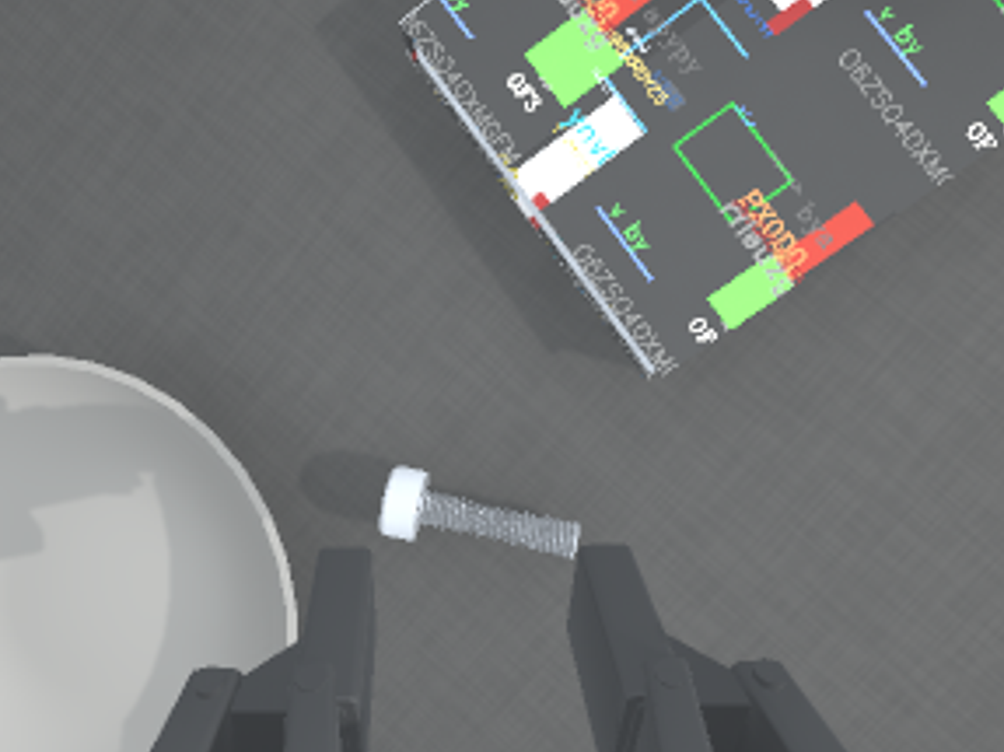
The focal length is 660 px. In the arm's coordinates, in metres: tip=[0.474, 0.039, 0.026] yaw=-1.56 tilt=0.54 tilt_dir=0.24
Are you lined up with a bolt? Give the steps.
Bolt: at (435, 508)
Spot straight below the gripper: (486, 519)
Gap right in the image ~ -0.017 m
Gap up in the image ~ 0.003 m
Image right, in the arm's axes = (cos(yaw), sin(yaw)) = (cos(-1.56), sin(-1.56)) = (0.011, -1.000)
Image up, in the arm's axes = (-sin(yaw), cos(yaw)) = (1.000, 0.011)
Move = gap right * image right + gap up * image up = -0.017 * (0.011, -1.000) + 0.003 * (1.000, 0.011) = (0.003, 0.017) m
Goal = tip + move = (0.474, 0.039) + (0.003, 0.017) = (0.477, 0.056) m
Distance to move = sqrt(0.003**2 + 0.017**2) = 0.017 m
Lined up (within 0.02 m)? 0.017 < 0.02, so yes
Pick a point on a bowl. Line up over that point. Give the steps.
Bowl: at (26, 606)
Spot straight below the gripper: (486, 519)
Gap right in the image ~ -0.168 m
Gap up in the image ~ -0.036 m
Image right, in the arm's axes = (cos(yaw), sin(yaw)) = (cos(-1.56), sin(-1.56)) = (0.011, -1.000)
Image up, in the arm's axes = (-sin(yaw), cos(yaw)) = (1.000, 0.011)
Move = gap right * image right + gap up * image up = -0.168 * (0.011, -1.000) + (-0.036) * (1.000, 0.011) = (-0.038, 0.168) m
Goal = tip + move = (0.474, 0.039) + (-0.038, 0.168) = (0.436, 0.207) m
Distance to move = sqrt((-0.038)**2 + 0.168**2) = 0.172 m
Lined up to begin with (within 0.02 m)? 0.172 >= 0.02, so no
